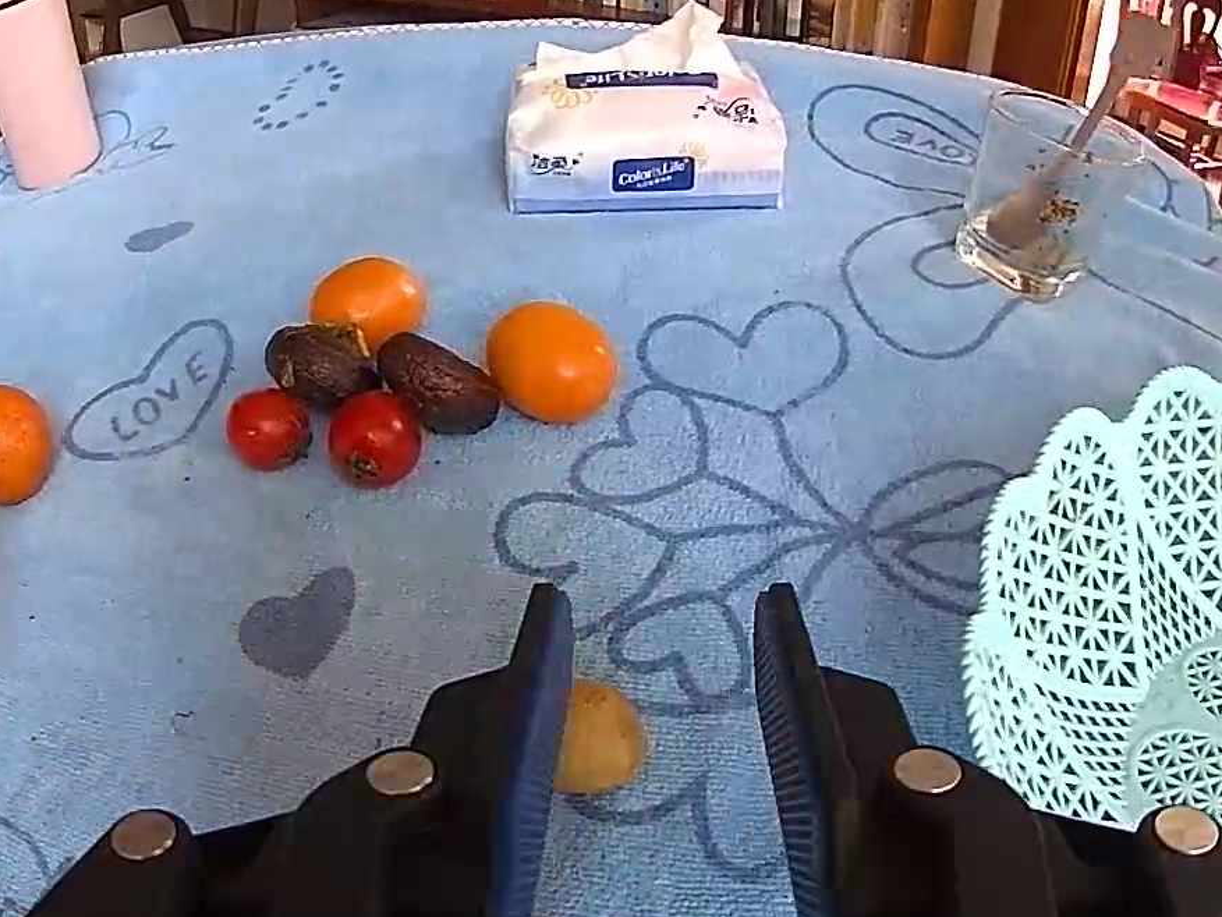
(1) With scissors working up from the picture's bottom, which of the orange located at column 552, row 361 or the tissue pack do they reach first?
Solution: the orange
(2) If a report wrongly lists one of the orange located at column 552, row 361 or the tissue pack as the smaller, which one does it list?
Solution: the tissue pack
